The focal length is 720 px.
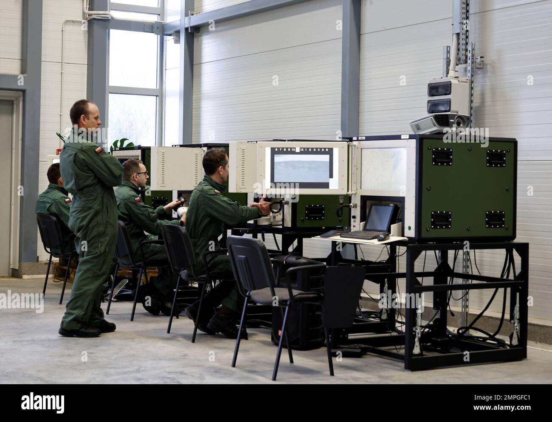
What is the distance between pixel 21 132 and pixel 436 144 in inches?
235

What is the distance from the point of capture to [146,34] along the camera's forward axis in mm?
10031

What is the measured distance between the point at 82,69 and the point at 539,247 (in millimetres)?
6132

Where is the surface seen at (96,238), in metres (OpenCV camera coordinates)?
(-1.27, 0.19, 5.11)

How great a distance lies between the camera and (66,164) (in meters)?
5.12

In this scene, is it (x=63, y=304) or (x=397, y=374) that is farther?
(x=63, y=304)

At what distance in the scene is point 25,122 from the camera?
8.69m

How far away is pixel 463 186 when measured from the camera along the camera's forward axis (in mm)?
4625

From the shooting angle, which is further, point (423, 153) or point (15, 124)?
point (15, 124)

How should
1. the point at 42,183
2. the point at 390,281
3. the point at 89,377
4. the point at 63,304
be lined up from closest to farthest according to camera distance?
1. the point at 89,377
2. the point at 390,281
3. the point at 63,304
4. the point at 42,183

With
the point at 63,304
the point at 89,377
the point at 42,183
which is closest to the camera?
the point at 89,377

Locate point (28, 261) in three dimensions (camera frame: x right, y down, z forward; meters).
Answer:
(-2.99, 0.61, 8.73)

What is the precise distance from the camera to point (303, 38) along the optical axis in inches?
312

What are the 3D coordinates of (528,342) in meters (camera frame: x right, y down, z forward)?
(1.89, 0.99, 5.39)

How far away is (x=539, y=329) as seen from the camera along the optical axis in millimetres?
5375

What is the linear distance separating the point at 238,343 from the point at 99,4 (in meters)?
6.30

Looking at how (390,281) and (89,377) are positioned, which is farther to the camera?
(390,281)

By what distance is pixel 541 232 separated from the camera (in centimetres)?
557

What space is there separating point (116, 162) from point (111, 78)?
4.96 meters

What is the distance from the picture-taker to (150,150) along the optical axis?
723 centimetres

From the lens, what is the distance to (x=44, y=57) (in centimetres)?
891

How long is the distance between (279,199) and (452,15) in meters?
2.21

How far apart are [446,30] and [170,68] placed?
4763 mm
